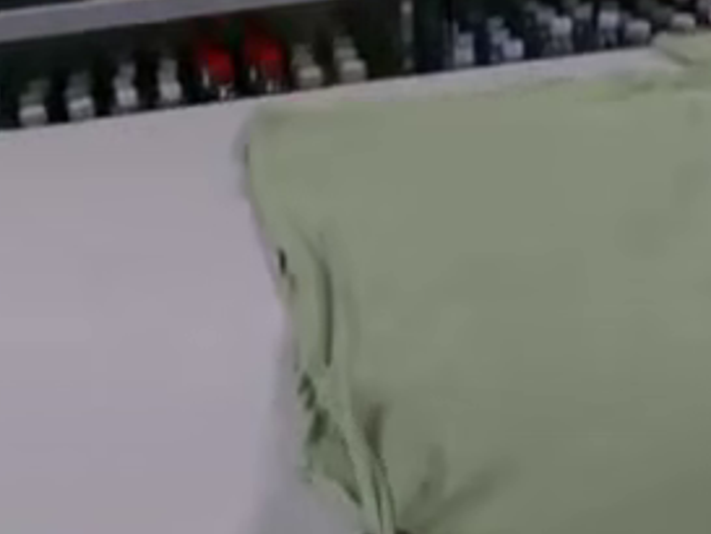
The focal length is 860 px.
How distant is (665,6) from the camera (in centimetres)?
157.4

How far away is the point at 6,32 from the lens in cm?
126.0

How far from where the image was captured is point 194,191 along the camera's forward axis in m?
0.544

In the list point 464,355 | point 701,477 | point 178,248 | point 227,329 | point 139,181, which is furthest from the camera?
point 139,181

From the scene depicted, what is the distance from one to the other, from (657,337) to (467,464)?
4.53 inches

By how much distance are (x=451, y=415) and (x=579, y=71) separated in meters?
0.432

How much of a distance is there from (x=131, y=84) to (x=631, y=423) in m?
1.233

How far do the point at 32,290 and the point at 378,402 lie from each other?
223 mm

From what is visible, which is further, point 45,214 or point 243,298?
point 45,214

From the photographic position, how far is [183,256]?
479 millimetres

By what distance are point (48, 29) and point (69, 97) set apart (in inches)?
5.78

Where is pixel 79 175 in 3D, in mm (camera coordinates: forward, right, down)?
(576, -184, -60)

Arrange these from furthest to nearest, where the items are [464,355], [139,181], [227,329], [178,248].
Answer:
[139,181], [178,248], [227,329], [464,355]

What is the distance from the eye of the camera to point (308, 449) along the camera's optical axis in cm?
33.7

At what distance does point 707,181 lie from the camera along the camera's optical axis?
0.482 metres

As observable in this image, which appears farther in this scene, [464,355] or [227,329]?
[227,329]

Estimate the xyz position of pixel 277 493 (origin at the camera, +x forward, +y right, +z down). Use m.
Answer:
(0.322, -0.030, 0.087)

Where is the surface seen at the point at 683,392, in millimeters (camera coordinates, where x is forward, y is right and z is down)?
(335, 128, 49)

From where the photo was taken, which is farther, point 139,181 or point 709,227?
point 139,181

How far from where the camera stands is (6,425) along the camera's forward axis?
0.365m

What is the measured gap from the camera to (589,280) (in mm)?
406

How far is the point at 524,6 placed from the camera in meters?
1.554

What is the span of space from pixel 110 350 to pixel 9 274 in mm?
107
